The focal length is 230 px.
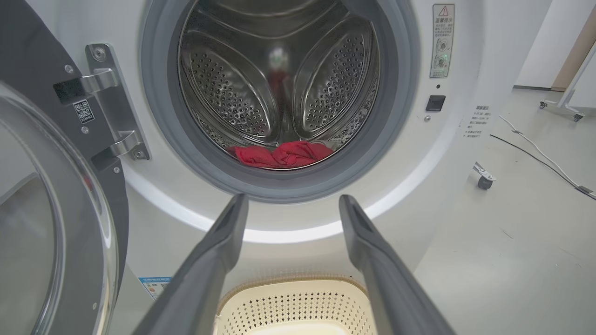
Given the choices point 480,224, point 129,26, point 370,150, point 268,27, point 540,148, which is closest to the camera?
point 129,26

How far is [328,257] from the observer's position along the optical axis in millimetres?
406

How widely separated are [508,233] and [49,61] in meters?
1.055

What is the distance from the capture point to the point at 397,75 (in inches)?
10.12

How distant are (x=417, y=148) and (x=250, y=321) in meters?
0.421

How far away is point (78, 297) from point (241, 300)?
25.5 cm

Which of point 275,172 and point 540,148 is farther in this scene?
point 540,148

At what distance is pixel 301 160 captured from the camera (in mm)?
402

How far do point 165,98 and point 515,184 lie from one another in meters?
1.265

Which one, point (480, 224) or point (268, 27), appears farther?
point (480, 224)

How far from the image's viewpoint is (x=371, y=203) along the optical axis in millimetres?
364

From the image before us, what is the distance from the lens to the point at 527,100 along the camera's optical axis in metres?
2.015

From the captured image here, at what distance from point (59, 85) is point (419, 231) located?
49.5 cm

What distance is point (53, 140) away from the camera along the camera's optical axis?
0.167 m

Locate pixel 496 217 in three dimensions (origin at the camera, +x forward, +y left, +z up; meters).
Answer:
(0.760, -0.674, -0.183)

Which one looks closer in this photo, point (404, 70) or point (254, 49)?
point (404, 70)

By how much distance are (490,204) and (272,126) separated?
0.834m

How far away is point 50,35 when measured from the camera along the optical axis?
165mm

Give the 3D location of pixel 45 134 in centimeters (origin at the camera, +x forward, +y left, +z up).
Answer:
(16.2, 19.1, 2.2)

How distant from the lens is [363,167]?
1.059 feet

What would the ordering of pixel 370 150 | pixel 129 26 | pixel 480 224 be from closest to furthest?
pixel 129 26
pixel 370 150
pixel 480 224

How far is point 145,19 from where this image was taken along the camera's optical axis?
0.683ft

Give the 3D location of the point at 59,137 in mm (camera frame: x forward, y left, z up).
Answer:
(171, 189, 21)
